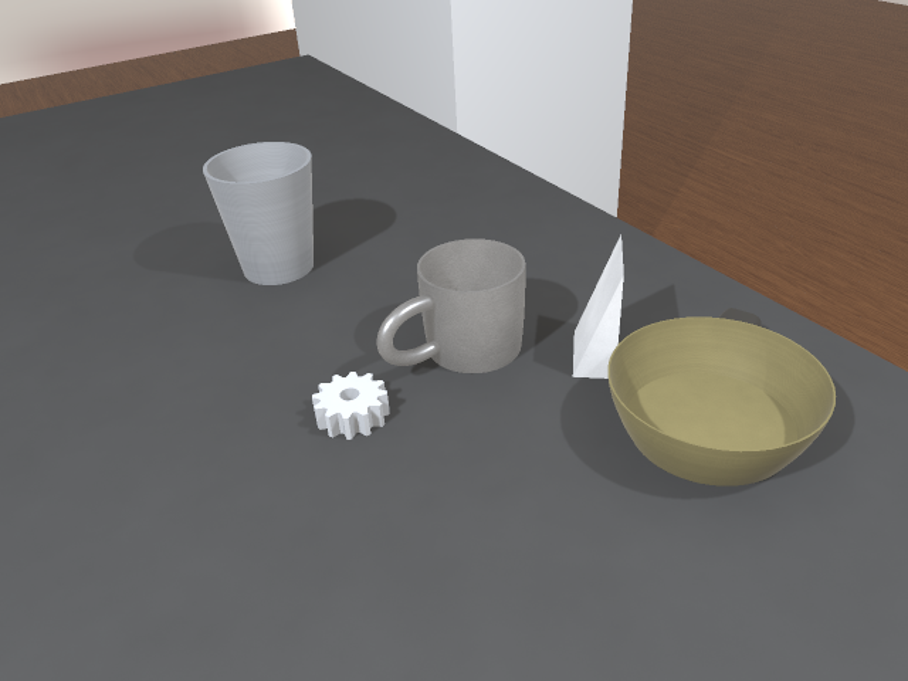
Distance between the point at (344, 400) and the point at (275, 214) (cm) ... 18
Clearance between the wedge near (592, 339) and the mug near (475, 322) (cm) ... 4
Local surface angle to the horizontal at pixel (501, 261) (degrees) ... 89
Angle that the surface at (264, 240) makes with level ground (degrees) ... 82
